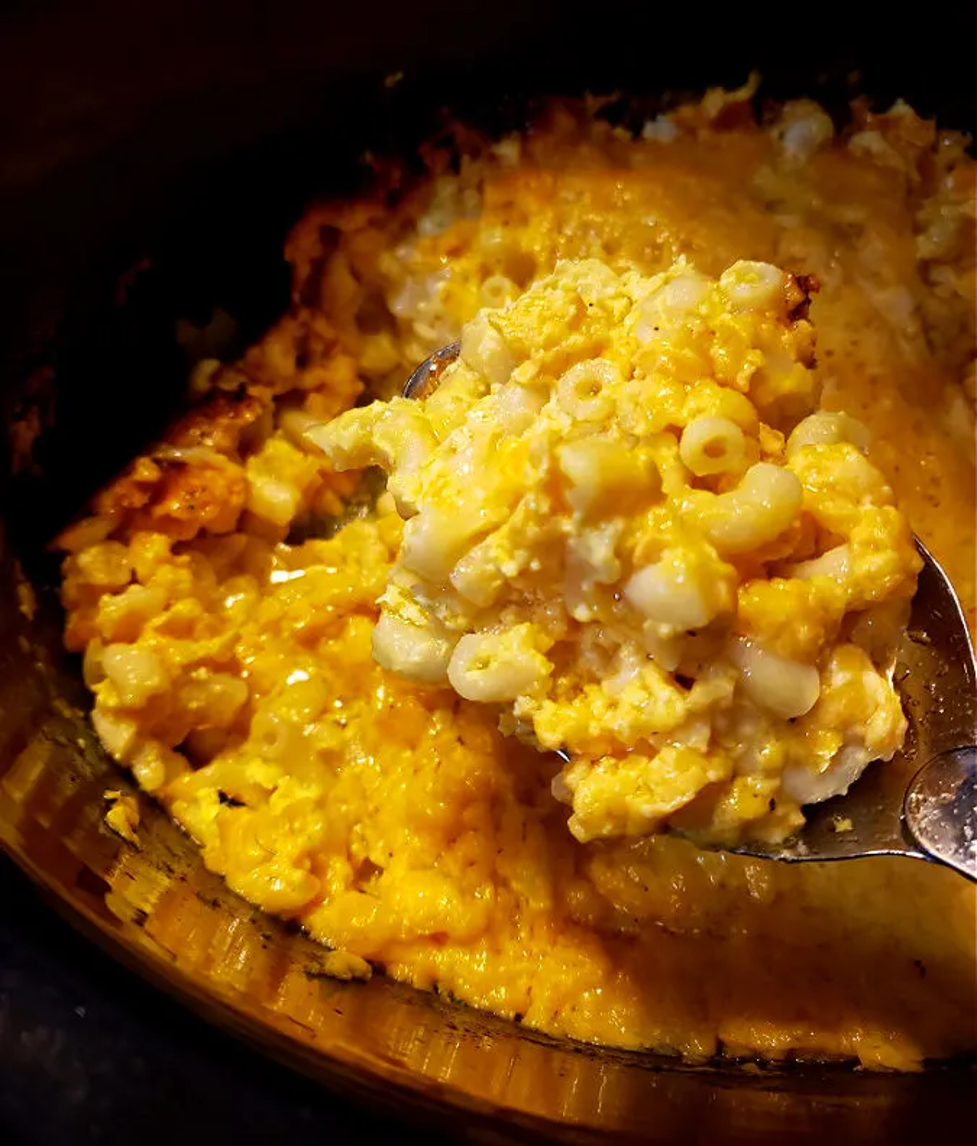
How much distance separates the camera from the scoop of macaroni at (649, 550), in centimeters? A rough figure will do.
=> 19
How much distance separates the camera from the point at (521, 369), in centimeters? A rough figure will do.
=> 21
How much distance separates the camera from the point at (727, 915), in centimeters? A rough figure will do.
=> 24
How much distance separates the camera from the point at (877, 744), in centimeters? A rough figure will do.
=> 21
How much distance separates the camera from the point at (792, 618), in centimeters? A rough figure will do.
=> 20
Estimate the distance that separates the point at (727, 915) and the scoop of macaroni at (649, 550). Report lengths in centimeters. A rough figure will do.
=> 7
